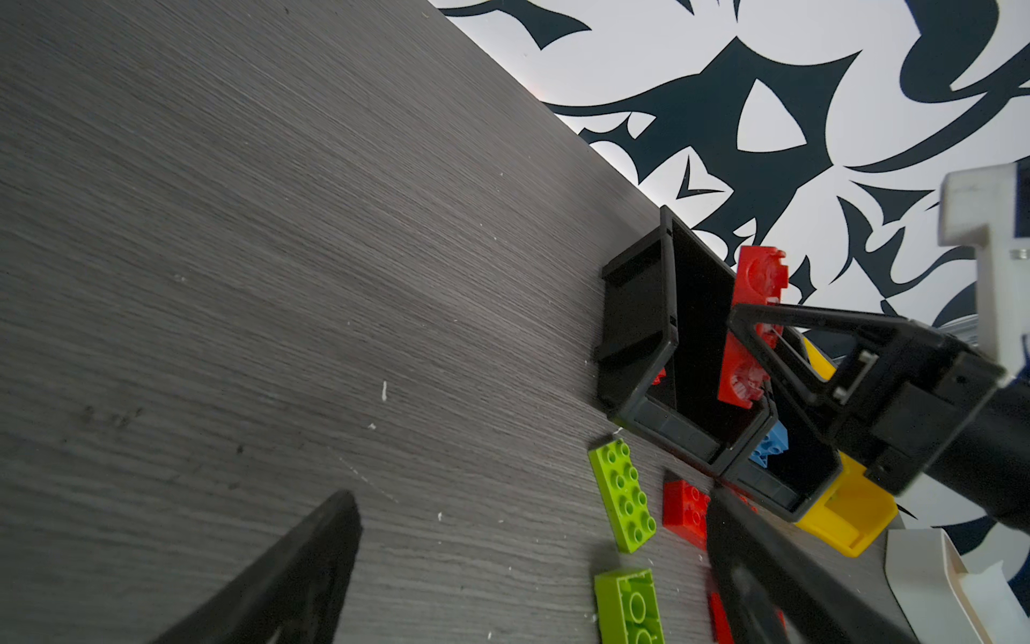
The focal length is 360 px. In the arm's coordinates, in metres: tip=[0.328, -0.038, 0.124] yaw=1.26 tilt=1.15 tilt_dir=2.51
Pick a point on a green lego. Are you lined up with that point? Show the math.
Green lego: at (634, 526)
Going straight down, the gripper lands at: (388, 538)
Gap right in the picture ≈ 0.162 m
Gap up in the picture ≈ 0.010 m
Picture right, in the arm's axes = (cos(yaw), sin(yaw)) = (cos(1.26), sin(1.26)) = (0.306, 0.952)
Picture up, in the arm's axes = (-sin(yaw), cos(yaw)) = (-0.952, 0.306)
Move = gap right · picture right + gap up · picture up = 0.162 · (0.306, 0.952) + 0.010 · (-0.952, 0.306) = (0.040, 0.157) m
Target = tip + move = (0.328, -0.038) + (0.040, 0.157) = (0.368, 0.119) m
Length of the move = √(0.040² + 0.157²) = 0.162 m
Lined up (within 0.02 m)? 0.162 ≥ 0.02, so no
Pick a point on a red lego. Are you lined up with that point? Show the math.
Red lego: at (684, 508)
Going straight down, the gripper lands at: (388, 538)
Gap right in the picture ≈ 0.213 m
Gap up in the picture ≈ 0.022 m
Picture right, in the arm's axes = (cos(yaw), sin(yaw)) = (cos(1.26), sin(1.26)) = (0.306, 0.952)
Picture up, in the arm's axes = (-sin(yaw), cos(yaw)) = (-0.952, 0.306)
Move = gap right · picture right + gap up · picture up = 0.213 · (0.306, 0.952) + 0.022 · (-0.952, 0.306) = (0.044, 0.210) m
Target = tip + move = (0.328, -0.038) + (0.044, 0.210) = (0.372, 0.172) m
Length of the move = √(0.044² + 0.210²) = 0.215 m
Lined up (within 0.02 m)? 0.215 ≥ 0.02, so no
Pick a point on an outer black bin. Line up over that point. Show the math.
Outer black bin: at (667, 280)
Going straight down, the gripper lands at: (388, 538)
Gap right in the picture ≈ 0.148 m
Gap up in the picture ≈ 0.156 m
Picture right, in the arm's axes = (cos(yaw), sin(yaw)) = (cos(1.26), sin(1.26)) = (0.306, 0.952)
Picture up, in the arm's axes = (-sin(yaw), cos(yaw)) = (-0.952, 0.306)
Move = gap right · picture right + gap up · picture up = 0.148 · (0.306, 0.952) + 0.156 · (-0.952, 0.306) = (-0.103, 0.189) m
Target = tip + move = (0.328, -0.038) + (-0.103, 0.189) = (0.225, 0.151) m
Length of the move = √((-0.103)² + 0.189²) = 0.215 m
Already lined up (within 0.02 m)? 0.215 ≥ 0.02, so no
